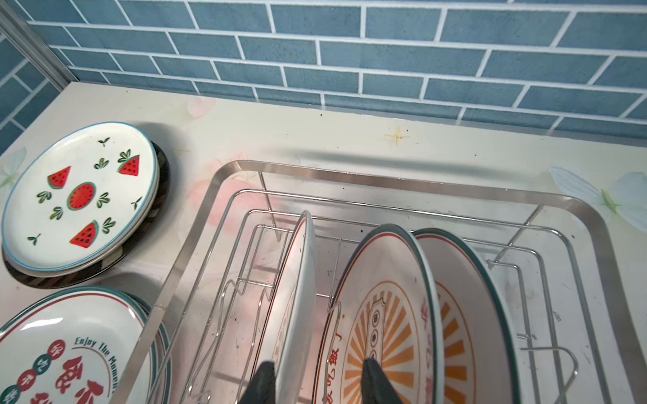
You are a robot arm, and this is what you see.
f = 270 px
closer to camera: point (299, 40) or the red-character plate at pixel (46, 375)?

The red-character plate at pixel (46, 375).

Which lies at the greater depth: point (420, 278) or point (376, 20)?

Point (376, 20).

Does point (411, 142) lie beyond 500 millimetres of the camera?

No.

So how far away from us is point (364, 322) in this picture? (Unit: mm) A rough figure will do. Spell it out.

Two hundred nine millimetres.

